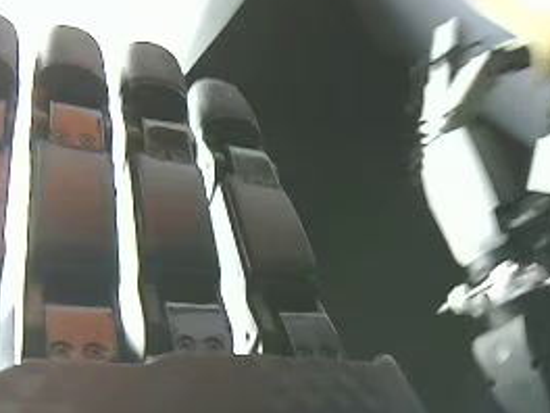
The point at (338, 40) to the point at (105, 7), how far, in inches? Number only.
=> 13.4
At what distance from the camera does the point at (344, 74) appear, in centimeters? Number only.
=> 89.5
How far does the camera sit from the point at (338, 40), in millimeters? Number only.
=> 905
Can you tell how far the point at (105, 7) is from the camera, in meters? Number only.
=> 0.672
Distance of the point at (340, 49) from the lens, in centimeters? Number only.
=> 90.3
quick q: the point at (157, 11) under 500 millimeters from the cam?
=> no
